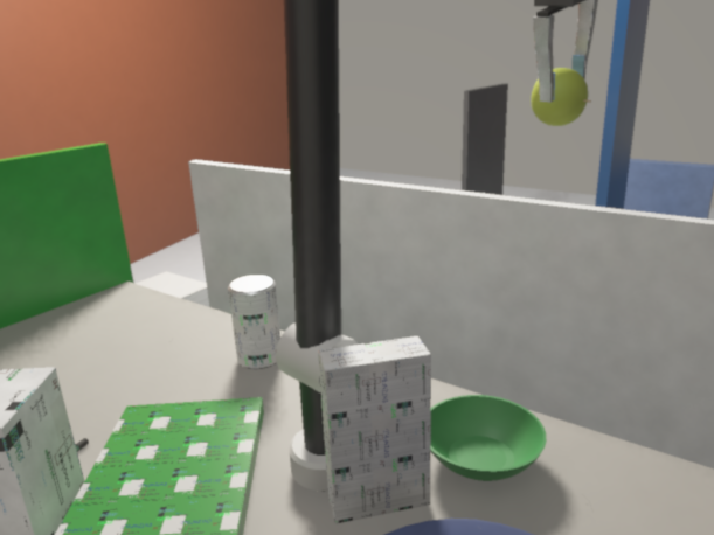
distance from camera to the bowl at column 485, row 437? about 26.3 in
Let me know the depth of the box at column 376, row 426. about 21.0 in
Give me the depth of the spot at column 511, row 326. about 36.8 in
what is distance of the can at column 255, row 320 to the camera about 31.8 in
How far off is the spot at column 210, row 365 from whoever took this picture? about 33.8 in
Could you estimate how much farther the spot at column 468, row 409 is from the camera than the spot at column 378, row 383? about 6.5 in
